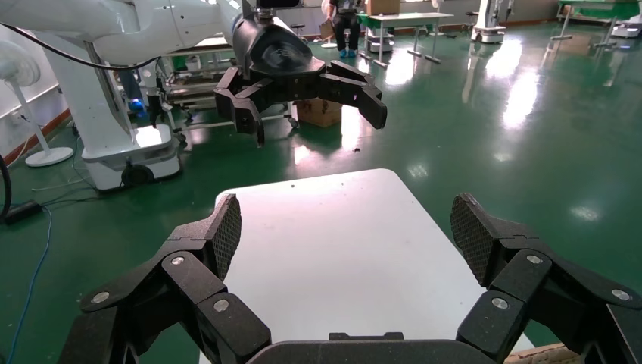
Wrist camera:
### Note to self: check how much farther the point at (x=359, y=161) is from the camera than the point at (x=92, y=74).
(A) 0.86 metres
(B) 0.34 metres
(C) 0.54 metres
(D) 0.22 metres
(A)

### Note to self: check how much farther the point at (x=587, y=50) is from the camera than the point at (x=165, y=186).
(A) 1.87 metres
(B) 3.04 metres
(B)

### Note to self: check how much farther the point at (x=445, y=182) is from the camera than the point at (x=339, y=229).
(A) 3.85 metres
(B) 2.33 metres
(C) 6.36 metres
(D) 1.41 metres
(D)

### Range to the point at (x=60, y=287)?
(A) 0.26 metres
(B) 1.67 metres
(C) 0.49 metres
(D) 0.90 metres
(B)

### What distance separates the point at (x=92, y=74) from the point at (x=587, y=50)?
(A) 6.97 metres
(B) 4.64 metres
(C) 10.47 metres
(A)

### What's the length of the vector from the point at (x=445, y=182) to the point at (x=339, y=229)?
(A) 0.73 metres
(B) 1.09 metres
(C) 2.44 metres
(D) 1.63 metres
(D)

